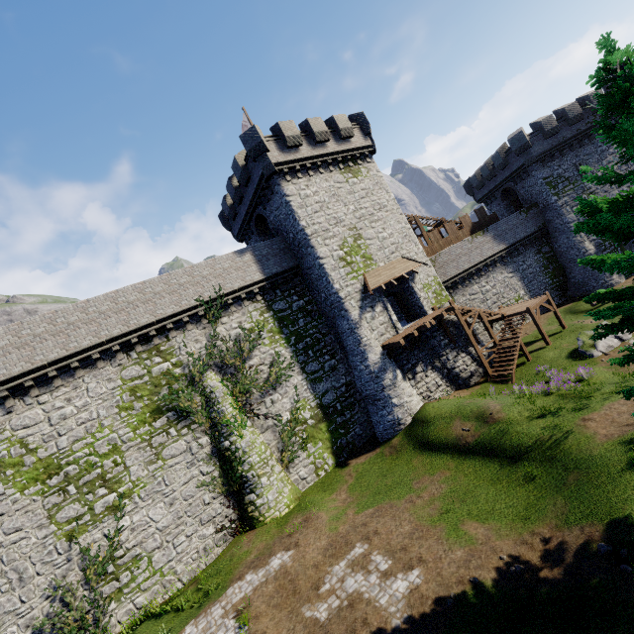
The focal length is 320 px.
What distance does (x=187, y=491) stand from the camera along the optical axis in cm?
1773

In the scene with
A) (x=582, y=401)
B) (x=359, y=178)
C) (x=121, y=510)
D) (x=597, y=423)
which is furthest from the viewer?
(x=359, y=178)

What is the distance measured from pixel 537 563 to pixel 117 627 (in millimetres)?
18690

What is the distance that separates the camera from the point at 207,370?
19.8 metres

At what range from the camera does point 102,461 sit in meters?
16.5

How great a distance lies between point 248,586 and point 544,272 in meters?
35.5

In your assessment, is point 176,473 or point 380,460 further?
point 380,460

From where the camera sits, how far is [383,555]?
1257 centimetres

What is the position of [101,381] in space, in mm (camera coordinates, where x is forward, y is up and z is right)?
(17359, -3553, -11799)

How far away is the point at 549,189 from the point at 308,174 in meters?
24.3

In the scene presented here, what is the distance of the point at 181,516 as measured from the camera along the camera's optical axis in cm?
1733

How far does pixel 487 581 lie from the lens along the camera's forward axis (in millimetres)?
9664

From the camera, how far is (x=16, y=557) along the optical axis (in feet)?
47.2

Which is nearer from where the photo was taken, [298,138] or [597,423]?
[597,423]

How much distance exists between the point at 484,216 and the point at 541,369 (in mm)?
17534

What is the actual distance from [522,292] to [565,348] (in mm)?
10455

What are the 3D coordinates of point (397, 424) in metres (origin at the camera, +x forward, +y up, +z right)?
(20.73, -7.03, 5.28)

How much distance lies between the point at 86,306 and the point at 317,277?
13947mm

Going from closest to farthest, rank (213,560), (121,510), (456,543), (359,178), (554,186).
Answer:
(456,543), (121,510), (213,560), (359,178), (554,186)

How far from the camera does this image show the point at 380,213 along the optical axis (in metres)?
25.3

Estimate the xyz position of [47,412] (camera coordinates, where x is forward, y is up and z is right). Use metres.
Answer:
(16.09, -4.85, -13.70)

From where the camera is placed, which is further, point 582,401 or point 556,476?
point 582,401

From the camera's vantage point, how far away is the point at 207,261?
21.0 meters
